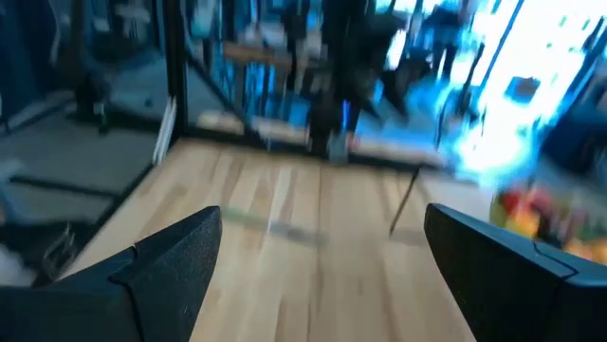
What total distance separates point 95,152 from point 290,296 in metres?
2.131

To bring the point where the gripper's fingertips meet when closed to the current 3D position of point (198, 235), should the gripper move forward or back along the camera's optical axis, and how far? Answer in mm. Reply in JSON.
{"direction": "back", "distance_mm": 23}

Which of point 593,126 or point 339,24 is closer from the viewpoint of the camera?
point 339,24

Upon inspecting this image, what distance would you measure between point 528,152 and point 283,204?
3.347 meters

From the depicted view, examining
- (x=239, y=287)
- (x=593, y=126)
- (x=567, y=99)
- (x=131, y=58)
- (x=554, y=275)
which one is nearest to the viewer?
(x=554, y=275)

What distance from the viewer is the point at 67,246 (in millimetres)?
443

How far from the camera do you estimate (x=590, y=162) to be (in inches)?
107.14

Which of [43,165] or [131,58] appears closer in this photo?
[43,165]

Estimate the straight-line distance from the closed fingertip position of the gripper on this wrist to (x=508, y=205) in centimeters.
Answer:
35.4

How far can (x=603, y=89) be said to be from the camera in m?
3.036

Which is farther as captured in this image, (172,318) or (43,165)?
(43,165)

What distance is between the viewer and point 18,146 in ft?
6.534

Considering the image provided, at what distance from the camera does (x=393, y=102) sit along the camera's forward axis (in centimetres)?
40.5

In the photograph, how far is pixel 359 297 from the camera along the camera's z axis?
485 mm

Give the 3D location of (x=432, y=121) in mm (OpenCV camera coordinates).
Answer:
(1394, -512, 3260)

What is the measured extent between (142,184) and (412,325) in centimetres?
55.8

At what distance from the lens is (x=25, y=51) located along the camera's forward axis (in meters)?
2.406

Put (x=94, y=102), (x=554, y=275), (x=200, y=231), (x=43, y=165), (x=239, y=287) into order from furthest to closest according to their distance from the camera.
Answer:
(x=43, y=165) → (x=94, y=102) → (x=239, y=287) → (x=200, y=231) → (x=554, y=275)

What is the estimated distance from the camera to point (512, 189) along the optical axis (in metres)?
0.395

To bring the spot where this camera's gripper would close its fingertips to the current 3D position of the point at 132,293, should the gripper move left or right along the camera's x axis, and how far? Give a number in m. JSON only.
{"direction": "left", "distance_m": 0.043}

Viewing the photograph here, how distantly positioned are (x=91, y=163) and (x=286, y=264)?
196.7cm

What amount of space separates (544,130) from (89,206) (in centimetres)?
428.5

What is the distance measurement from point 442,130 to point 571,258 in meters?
3.191

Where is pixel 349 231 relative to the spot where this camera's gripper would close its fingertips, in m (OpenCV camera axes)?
(0.084, 0.104, 0.500)

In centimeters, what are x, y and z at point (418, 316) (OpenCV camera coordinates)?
(18.1, 22.7, 47.1)

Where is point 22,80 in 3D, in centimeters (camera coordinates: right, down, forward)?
(-221.7, -70.5, 241.9)

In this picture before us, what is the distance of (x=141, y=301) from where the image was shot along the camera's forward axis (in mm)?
62
